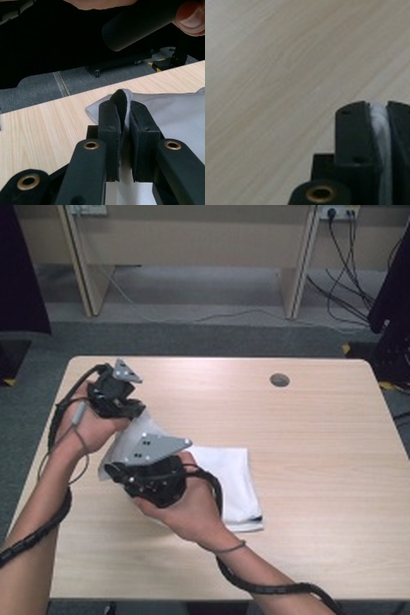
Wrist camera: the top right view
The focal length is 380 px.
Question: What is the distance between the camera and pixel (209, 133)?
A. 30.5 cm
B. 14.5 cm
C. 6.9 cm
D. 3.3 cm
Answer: A. 30.5 cm

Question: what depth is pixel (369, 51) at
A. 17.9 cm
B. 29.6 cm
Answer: B. 29.6 cm

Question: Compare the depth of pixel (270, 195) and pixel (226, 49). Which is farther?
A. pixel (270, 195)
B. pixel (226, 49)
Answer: B. pixel (226, 49)

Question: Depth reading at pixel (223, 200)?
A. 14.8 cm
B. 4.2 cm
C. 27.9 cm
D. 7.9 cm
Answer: C. 27.9 cm

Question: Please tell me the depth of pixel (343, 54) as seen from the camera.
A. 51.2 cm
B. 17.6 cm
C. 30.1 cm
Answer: C. 30.1 cm

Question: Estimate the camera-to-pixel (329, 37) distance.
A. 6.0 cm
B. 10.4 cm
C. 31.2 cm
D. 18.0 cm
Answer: C. 31.2 cm

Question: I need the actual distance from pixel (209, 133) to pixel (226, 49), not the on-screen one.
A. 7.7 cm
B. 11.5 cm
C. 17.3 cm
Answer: A. 7.7 cm

